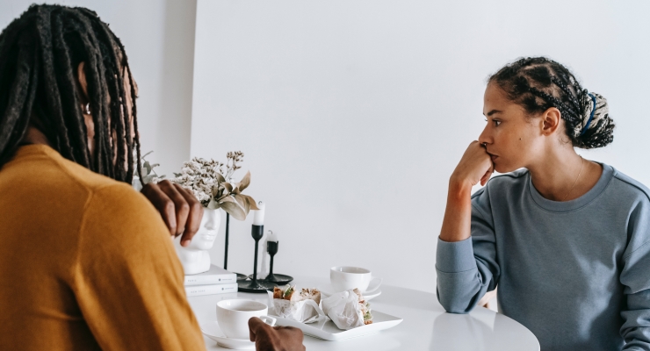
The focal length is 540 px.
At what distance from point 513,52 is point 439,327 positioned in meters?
1.93

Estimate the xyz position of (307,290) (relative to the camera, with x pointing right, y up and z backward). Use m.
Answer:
(-0.04, -0.25, -1.18)

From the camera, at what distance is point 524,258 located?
1489 mm

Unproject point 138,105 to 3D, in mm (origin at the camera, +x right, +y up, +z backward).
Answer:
(-815, 305, -2357)

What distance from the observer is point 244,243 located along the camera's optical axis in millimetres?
2510

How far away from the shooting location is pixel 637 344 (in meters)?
1.27

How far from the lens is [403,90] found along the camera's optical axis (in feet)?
8.76

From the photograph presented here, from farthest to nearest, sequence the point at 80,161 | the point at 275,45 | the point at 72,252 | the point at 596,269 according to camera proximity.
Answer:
the point at 275,45
the point at 596,269
the point at 80,161
the point at 72,252

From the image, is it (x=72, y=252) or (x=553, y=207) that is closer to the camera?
(x=72, y=252)

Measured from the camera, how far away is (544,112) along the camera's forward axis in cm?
145

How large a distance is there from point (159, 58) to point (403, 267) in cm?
153

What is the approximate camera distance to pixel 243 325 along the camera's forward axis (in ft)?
3.15

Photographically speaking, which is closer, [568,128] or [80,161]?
[80,161]

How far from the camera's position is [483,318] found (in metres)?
1.35

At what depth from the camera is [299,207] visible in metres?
2.57

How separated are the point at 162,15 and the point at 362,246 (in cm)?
142

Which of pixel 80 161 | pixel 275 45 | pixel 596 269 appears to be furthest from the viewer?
pixel 275 45

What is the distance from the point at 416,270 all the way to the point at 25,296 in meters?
2.35

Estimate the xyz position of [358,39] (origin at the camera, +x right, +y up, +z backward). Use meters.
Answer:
(0.16, 0.66, -2.61)

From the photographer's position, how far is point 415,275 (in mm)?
2734

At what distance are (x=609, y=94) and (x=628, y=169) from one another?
1.33 ft

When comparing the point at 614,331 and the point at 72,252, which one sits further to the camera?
the point at 614,331

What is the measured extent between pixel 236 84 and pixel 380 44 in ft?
2.41
